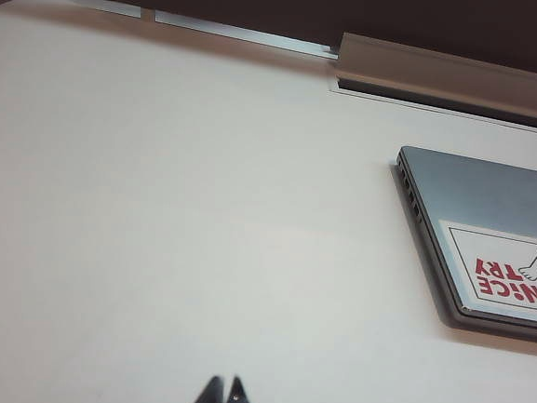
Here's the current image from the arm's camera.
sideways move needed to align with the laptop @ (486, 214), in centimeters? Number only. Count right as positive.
19.9

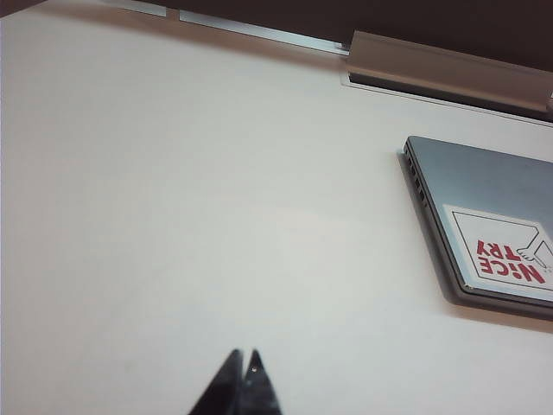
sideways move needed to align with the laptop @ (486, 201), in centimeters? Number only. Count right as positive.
19.8

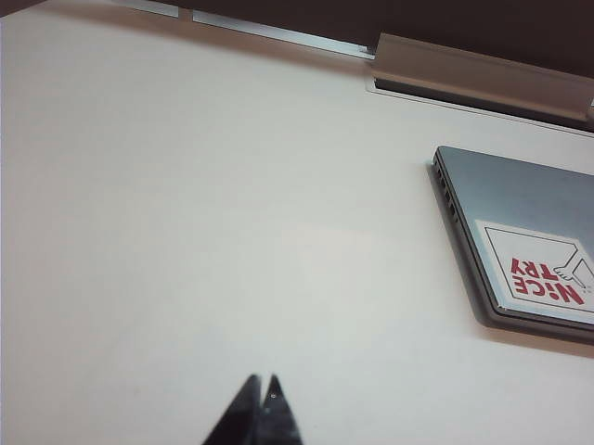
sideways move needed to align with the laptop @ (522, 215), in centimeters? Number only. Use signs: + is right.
19.8

